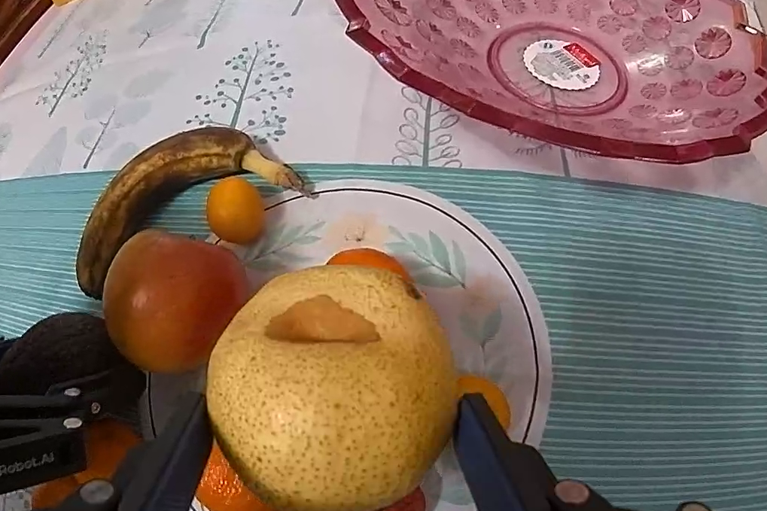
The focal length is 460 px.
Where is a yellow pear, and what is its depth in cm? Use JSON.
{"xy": [333, 373], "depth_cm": 9.5}
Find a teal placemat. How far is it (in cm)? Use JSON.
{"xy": [680, 393], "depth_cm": 16.6}
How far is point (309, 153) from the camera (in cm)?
26.7
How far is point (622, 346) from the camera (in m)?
0.182
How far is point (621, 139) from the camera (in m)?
0.150
